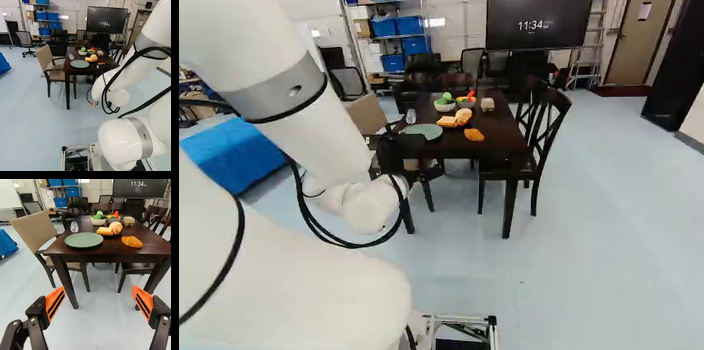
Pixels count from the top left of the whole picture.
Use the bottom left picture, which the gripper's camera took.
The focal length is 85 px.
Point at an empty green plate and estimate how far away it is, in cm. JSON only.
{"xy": [83, 240], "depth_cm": 57.7}
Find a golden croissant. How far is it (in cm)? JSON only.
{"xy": [131, 242], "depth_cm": 49.6}
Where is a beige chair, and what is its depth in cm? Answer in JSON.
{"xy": [34, 227], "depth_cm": 74.9}
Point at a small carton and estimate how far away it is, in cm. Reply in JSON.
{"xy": [129, 220], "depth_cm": 83.2}
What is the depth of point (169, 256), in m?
0.45
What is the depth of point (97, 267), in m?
1.40
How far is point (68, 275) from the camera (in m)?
0.62
